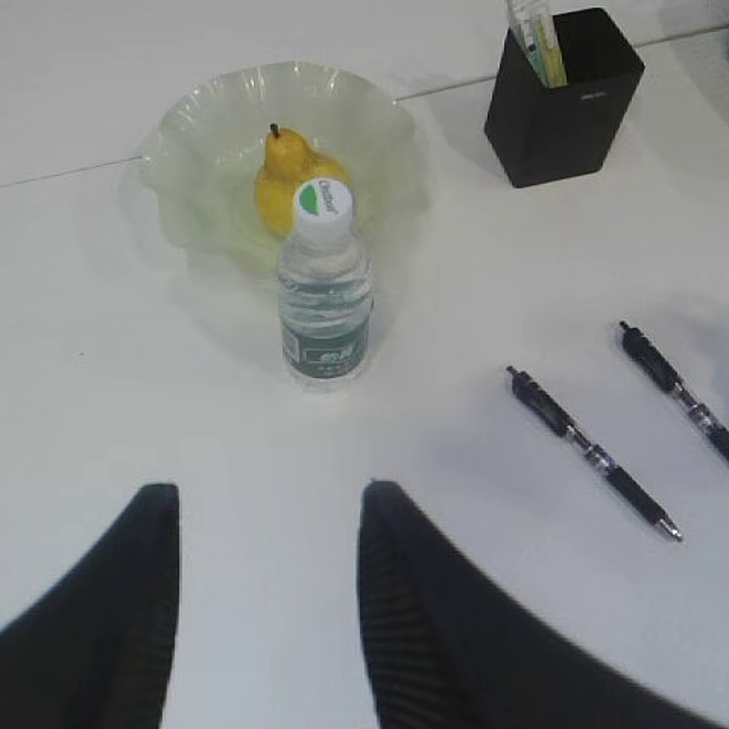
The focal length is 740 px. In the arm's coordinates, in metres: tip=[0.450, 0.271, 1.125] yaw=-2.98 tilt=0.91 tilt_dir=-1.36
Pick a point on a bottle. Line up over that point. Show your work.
Bottle: at (322, 265)
Where the gripper would land: (298, 723)
Gap right in the image ≈ 0.020 m
Gap up in the image ≈ 0.212 m
Image right, in the arm's axes = (cos(yaw), sin(yaw)) = (cos(-2.98), sin(-2.98)) = (-0.987, -0.161)
Image up, in the arm's axes = (-sin(yaw), cos(yaw)) = (0.161, -0.987)
Move = gap right × image right + gap up × image up = 0.020 × (-0.987, -0.161) + 0.212 × (0.161, -0.987) = (0.014, -0.212) m
New position = tip + move = (0.450, 0.271) + (0.014, -0.212) = (0.464, 0.059) m
Length of the move = √(0.014² + (-0.212)²) = 0.212 m
Already lined up (within 0.02 m)? 0.212 ≥ 0.02, so no
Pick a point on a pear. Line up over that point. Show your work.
Pear: at (292, 163)
Where the gripper would land: (298, 723)
Gap right in the image ≈ 0.006 m
Gap up in the image ≈ 0.354 m
Image right, in the arm's axes = (cos(yaw), sin(yaw)) = (cos(-2.98), sin(-2.98)) = (-0.987, -0.161)
Image up, in the arm's axes = (-sin(yaw), cos(yaw)) = (0.161, -0.987)
Move = gap right × image right + gap up × image up = 0.006 × (-0.987, -0.161) + 0.354 × (0.161, -0.987) = (0.051, -0.350) m
New position = tip + move = (0.450, 0.271) + (0.051, -0.350) = (0.501, -0.079) m
Length of the move = √(0.051² + (-0.350)²) = 0.354 m
Already lined up (within 0.02 m)? 0.354 ≥ 0.02, so no
